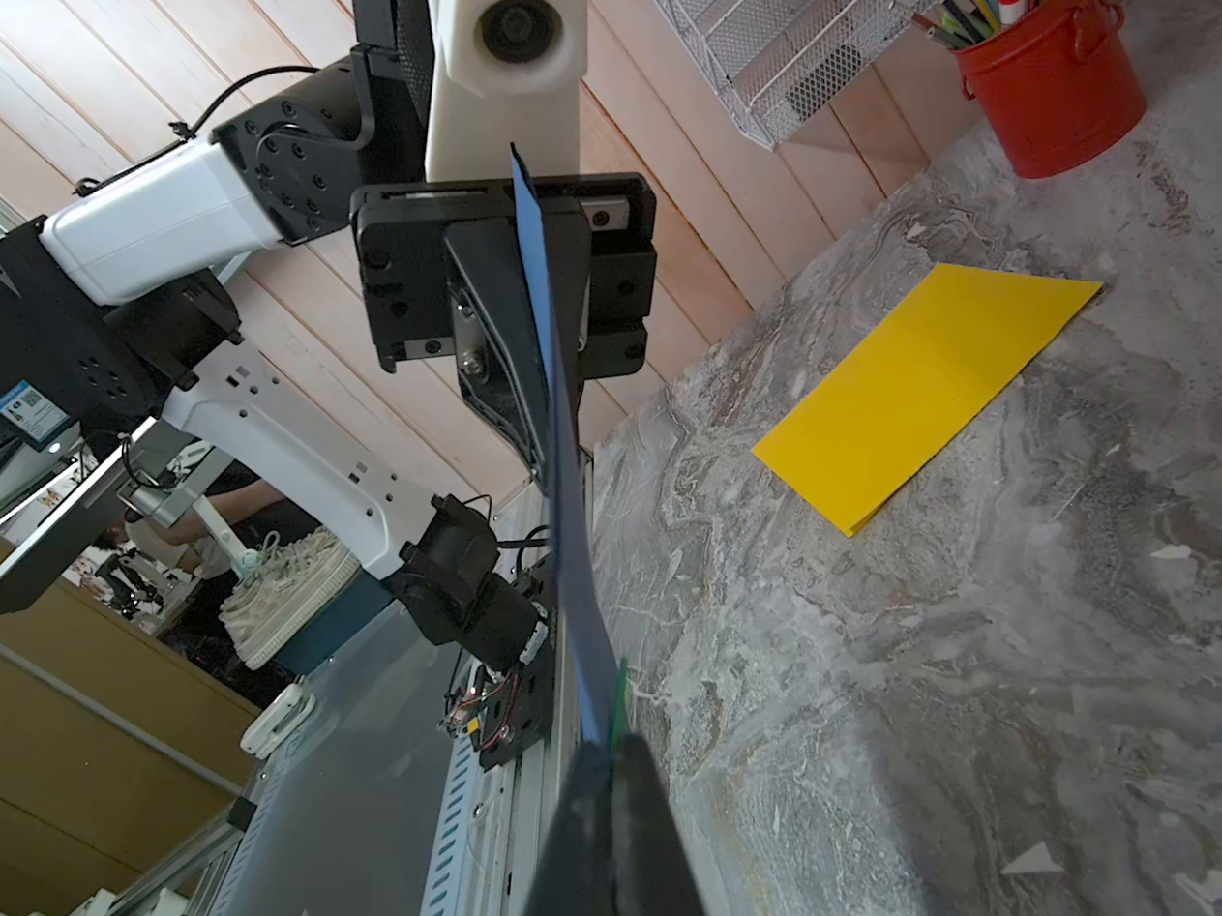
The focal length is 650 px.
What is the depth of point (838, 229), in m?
0.714
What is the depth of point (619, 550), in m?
0.593
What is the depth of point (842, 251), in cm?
67.6
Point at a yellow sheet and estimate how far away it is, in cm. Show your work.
Pixel: (978, 320)
Edge pixels: (801, 495), (1021, 275)
Size in the image = √((1021 − 801)² + (495 − 275)²) = 311 px
Physical size ≈ 20.8 cm
Depth = focal length × physical size / size in the image = 650 × 20.8 / 311 = 43.5 cm
